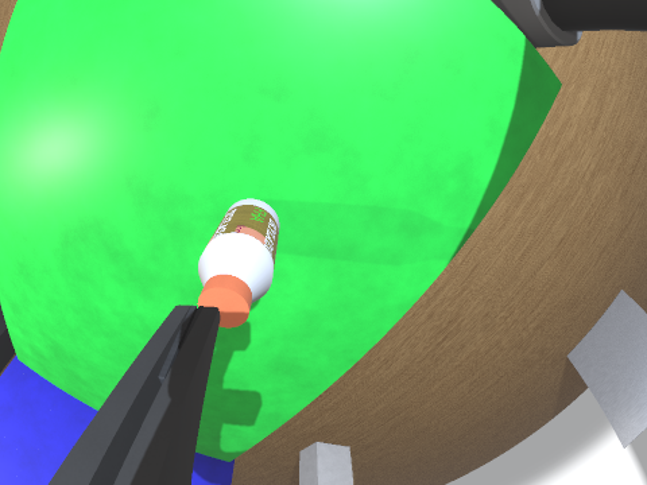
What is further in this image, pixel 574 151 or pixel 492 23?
pixel 574 151

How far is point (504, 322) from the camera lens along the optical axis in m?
1.34

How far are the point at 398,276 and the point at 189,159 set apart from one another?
23.0cm

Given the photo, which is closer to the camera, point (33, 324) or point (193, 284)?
point (193, 284)

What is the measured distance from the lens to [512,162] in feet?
0.79

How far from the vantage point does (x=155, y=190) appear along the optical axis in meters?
0.23

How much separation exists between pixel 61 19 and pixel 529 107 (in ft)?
1.53

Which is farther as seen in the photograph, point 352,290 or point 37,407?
point 37,407

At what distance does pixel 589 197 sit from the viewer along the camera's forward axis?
1029 mm

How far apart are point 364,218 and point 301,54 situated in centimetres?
15.0

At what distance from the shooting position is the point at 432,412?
173.5 centimetres

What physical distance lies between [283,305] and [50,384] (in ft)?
2.07

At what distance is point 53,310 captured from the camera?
11.24 inches

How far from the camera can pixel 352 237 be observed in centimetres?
26.5

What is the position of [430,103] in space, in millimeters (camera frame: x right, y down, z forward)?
(93, -116, 212)

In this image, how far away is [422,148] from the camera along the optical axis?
0.757ft

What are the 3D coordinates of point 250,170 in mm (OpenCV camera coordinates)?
(-60, -60, 229)
